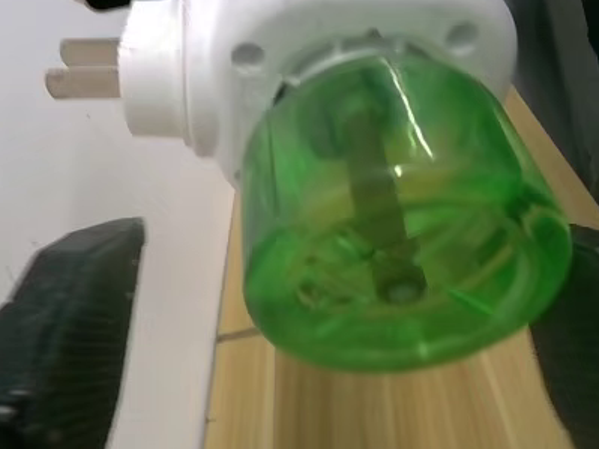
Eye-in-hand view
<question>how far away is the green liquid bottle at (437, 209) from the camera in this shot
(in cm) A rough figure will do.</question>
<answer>Maybe 8cm.</answer>
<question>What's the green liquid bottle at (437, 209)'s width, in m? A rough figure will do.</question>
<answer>About 0.04m, judging by the image.</answer>
